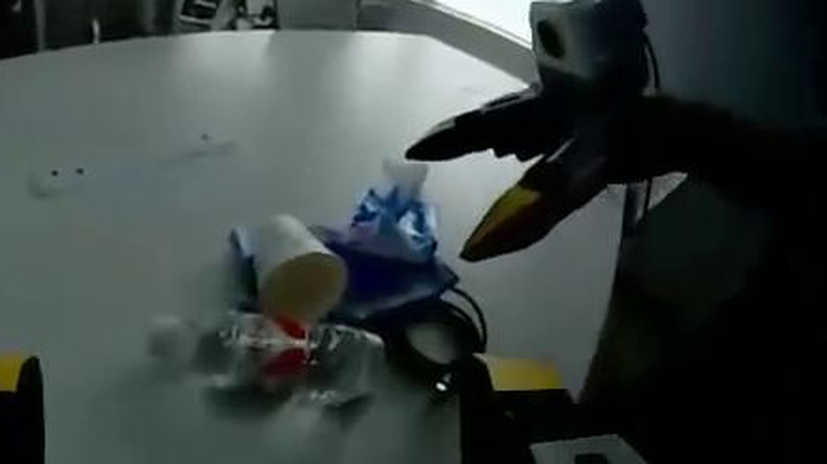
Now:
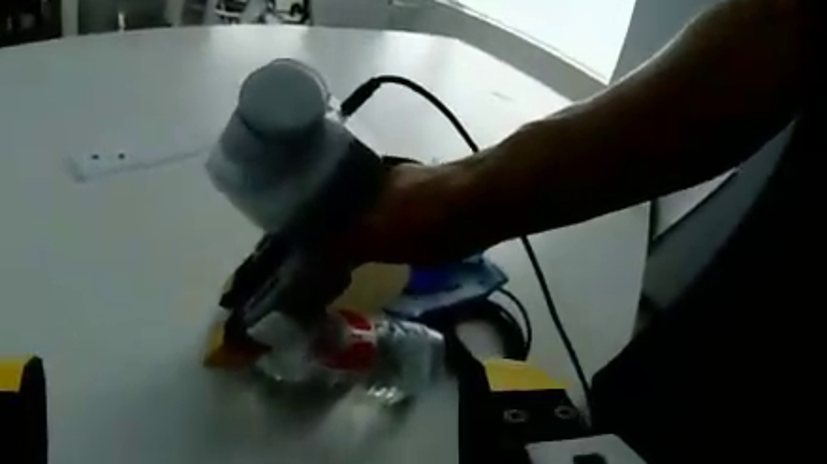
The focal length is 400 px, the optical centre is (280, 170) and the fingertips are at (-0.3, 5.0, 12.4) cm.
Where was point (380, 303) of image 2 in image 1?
[320, 308]
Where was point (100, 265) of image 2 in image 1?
[67, 277]
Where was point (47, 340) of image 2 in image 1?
[26, 347]
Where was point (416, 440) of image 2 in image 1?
[366, 442]
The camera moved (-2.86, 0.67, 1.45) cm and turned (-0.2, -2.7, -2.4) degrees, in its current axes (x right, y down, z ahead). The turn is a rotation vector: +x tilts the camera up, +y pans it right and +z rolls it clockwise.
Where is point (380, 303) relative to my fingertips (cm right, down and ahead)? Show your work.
In image 1: (320, 308)
Lens distortion: too large to triangulate
Depth: about 29.1 cm
Right of the camera: about 7.7 cm
Down from the camera: about 10.3 cm
From the fingertips = (right, down, depth) - fingertips = (7.7, 10.3, 29.1) - (-0.3, 5.0, 12.4) = (8.0, 5.3, 16.7) cm
Would closing now pinch that exact spot? no
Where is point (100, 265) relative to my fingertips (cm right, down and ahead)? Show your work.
In image 1: (67, 277)
Lens distortion: too large to triangulate
Depth: about 32.5 cm
Right of the camera: about -16.2 cm
Down from the camera: about 8.5 cm
From the fingertips = (right, down, depth) - fingertips = (-16.2, 8.5, 32.5) - (-0.3, 5.0, 12.4) = (-15.9, 3.5, 20.1) cm
Would closing now pinch that exact spot? no
